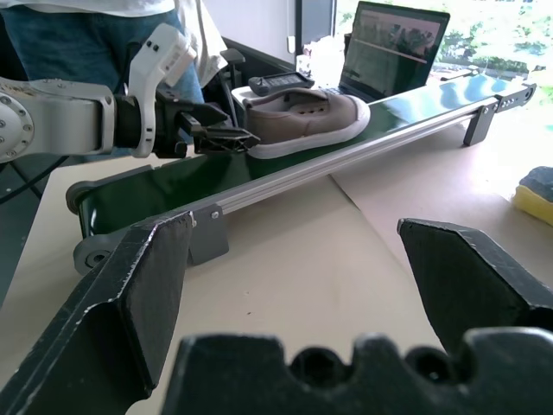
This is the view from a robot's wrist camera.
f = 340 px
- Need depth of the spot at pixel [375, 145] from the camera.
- About 0.411m.
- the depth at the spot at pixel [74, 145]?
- About 0.275m.
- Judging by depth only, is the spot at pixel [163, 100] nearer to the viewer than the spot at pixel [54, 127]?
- No.
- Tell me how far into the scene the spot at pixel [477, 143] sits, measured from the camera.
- About 0.538m.
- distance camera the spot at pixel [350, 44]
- About 1.007m.
